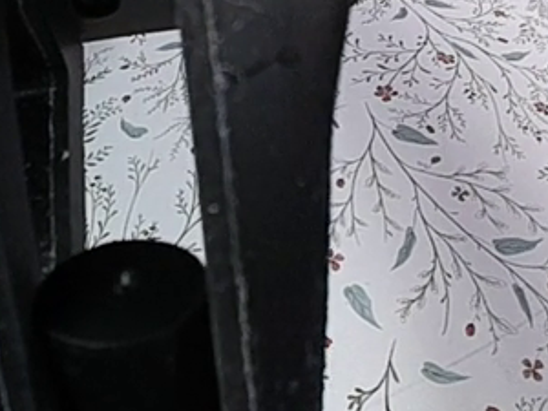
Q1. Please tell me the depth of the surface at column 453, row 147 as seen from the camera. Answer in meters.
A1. 0.428 meters.

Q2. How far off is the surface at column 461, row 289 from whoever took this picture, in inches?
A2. 13.7 inches.

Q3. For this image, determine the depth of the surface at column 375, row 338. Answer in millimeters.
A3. 328 millimeters.

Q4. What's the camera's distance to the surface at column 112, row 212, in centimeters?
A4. 39.1 centimeters.

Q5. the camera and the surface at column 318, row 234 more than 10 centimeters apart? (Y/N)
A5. N.

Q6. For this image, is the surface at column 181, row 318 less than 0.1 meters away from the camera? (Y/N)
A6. Y.

